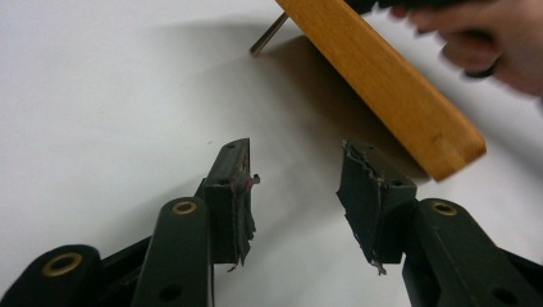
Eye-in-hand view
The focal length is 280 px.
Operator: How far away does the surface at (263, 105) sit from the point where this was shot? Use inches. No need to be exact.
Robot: 8 inches
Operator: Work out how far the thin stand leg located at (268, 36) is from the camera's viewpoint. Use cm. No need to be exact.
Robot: 21 centimetres
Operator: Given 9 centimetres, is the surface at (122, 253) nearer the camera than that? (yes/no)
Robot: Yes
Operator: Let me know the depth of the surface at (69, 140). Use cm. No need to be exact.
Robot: 14 centimetres
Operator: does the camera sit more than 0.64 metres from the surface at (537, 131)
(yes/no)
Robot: No
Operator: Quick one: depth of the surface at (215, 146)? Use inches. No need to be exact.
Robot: 6 inches
